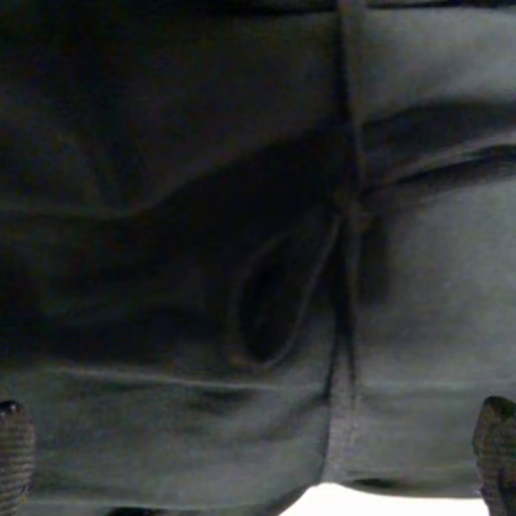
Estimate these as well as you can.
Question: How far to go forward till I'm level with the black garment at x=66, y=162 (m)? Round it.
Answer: ~0.08 m

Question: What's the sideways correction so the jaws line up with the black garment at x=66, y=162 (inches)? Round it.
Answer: left by 2 in

